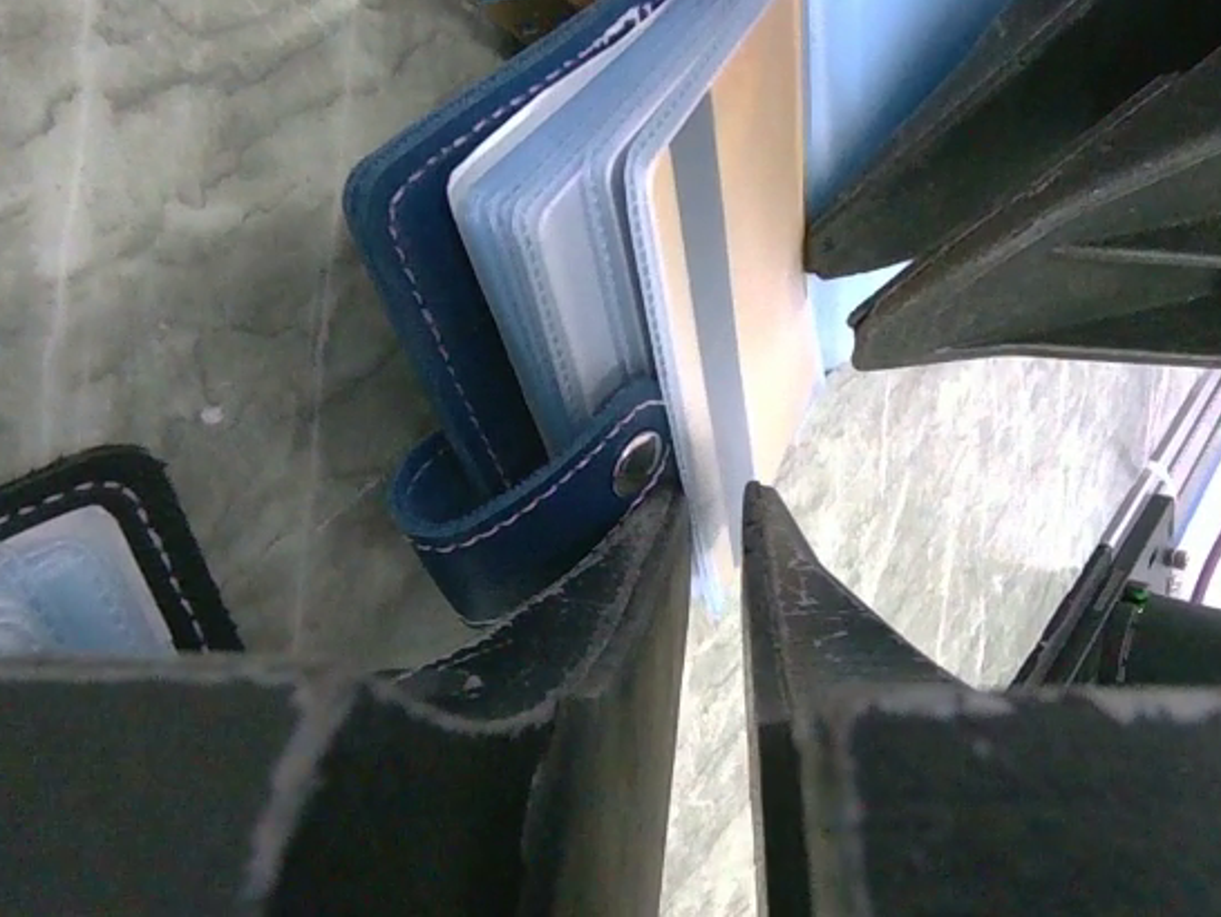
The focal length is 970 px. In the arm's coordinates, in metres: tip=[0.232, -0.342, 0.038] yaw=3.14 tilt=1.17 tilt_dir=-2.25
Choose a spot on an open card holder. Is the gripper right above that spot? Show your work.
Open card holder: at (396, 269)
Going straight down, the gripper lands at: (600, 481)
Error right in the image ≈ -0.056 m
Error up in the image ≈ 0.034 m
Image right, in the arm's axes = (cos(yaw), sin(yaw)) = (cos(3.14), sin(3.14)) = (-1.000, 0.002)
Image up, in the arm's axes = (-sin(yaw), cos(yaw)) = (-0.002, -1.000)
Move = error right × image right + error up × image up = -0.056 × (-1.000, 0.002) + 0.034 × (-0.002, -1.000) = (0.056, -0.034) m
Goal = tip + move = (0.232, -0.342) + (0.056, -0.034) = (0.288, -0.376) m
Distance to move = √(0.056² + (-0.034)²) = 0.066 m
Lined up (within 0.02 m)? 0.066 ≥ 0.02, so no
